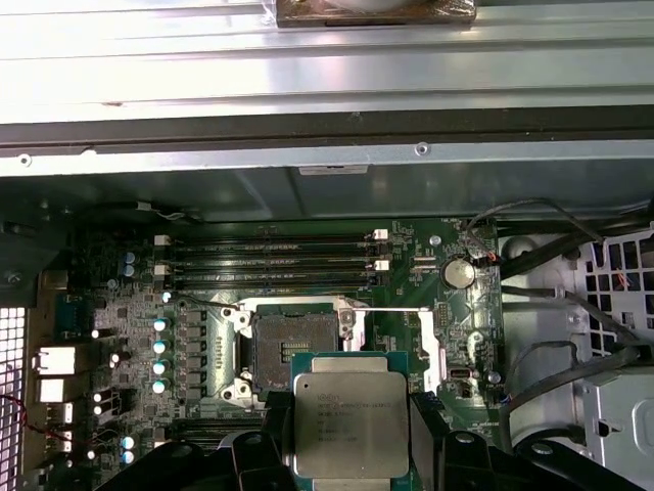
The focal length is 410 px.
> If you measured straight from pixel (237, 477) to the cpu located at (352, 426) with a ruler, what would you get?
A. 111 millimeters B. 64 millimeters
B
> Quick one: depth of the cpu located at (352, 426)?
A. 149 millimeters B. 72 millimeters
A
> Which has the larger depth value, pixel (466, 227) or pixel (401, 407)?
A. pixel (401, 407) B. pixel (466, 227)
B
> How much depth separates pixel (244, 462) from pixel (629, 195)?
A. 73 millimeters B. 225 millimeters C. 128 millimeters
C
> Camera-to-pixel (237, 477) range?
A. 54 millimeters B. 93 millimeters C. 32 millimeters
B
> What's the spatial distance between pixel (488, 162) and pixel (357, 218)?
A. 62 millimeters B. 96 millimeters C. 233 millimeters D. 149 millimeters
D
